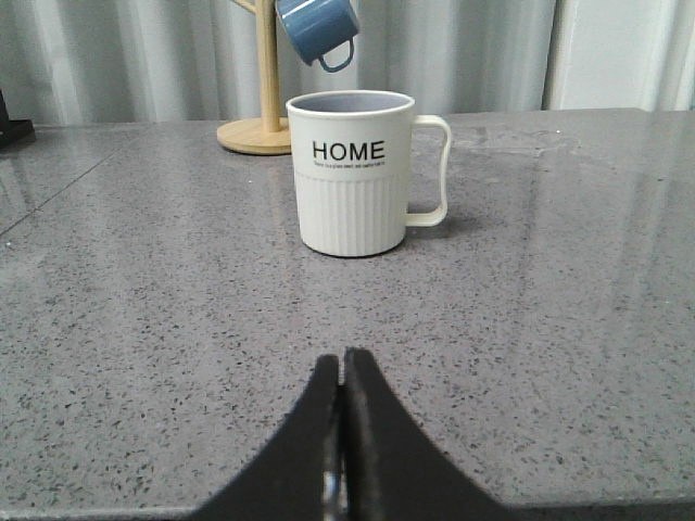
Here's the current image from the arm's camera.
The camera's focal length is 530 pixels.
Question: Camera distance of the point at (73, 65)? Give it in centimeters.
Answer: Somewhere near 71.1 centimetres.

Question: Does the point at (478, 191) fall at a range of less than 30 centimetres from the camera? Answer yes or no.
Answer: no

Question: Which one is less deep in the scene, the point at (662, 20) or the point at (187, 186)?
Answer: Going with the point at (187, 186).

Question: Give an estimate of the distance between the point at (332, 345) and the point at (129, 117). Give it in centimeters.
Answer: The distance is about 64.4 centimetres.

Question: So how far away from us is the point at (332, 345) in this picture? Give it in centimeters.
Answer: The point at (332, 345) sits about 25.9 centimetres away.

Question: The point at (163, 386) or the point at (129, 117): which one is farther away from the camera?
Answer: the point at (129, 117)

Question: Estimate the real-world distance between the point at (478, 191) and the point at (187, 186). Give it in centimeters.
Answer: Close to 27.0 centimetres.

